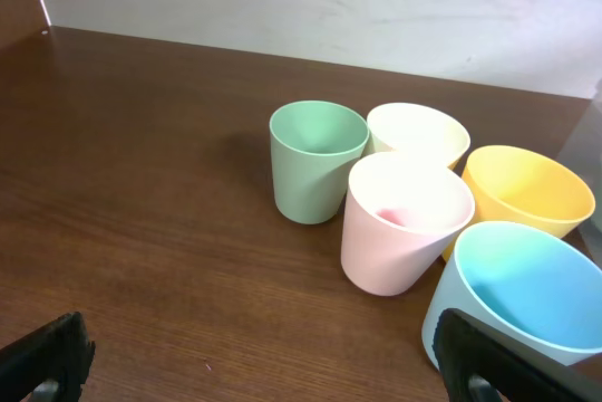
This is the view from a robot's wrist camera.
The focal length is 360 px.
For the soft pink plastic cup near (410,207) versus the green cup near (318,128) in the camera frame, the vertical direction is down.
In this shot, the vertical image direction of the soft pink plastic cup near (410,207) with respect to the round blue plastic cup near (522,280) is up.
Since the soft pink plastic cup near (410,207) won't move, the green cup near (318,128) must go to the right in the image to meet it.
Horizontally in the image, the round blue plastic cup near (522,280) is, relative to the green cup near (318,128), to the right.
